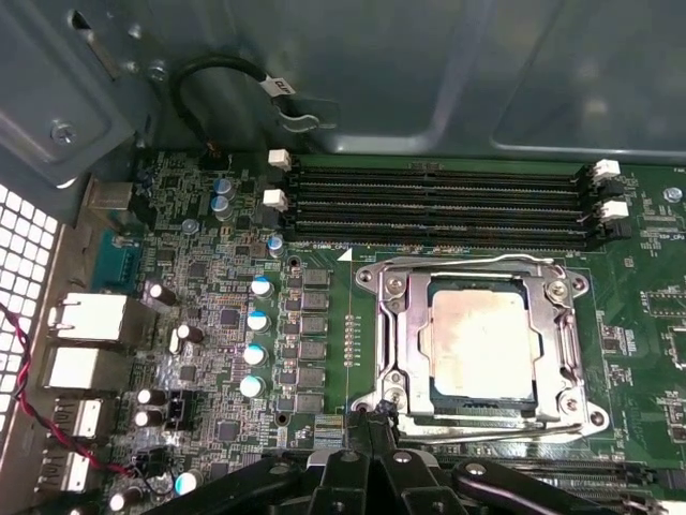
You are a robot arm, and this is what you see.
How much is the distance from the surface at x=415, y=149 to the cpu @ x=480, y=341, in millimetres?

98

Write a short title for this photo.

Inside an open computer case

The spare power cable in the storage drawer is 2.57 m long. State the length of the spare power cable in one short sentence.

The spare power cable is 2.57 m long.

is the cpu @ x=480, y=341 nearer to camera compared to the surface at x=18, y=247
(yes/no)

No

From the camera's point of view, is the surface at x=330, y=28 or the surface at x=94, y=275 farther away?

surface at x=94, y=275

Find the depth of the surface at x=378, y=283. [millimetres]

187

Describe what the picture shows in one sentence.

A black gripper reaches in from the bottom over a green motherboard with a processor in its socket and a row of memory slots, mounted in a grey metal case.

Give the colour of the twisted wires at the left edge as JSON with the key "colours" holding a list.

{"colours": ["red", "black"]}

